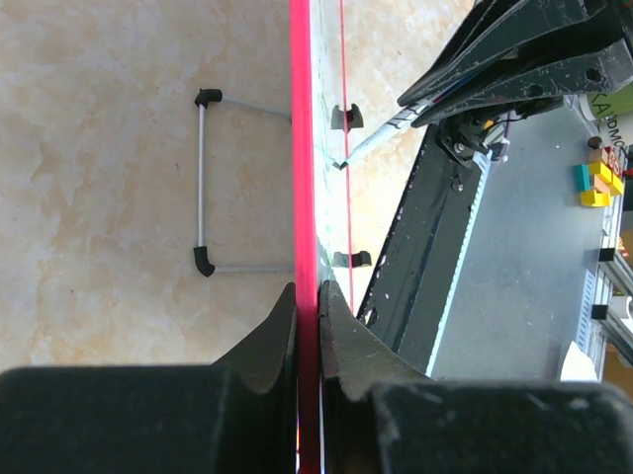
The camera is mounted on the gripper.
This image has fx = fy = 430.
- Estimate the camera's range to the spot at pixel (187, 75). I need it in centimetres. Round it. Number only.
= 36
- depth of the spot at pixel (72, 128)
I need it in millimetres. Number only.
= 298
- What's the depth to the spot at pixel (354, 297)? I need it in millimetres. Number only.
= 445
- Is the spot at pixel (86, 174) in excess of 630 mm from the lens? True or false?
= false
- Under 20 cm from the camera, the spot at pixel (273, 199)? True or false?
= false
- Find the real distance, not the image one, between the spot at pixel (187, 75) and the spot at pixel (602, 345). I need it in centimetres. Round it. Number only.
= 86
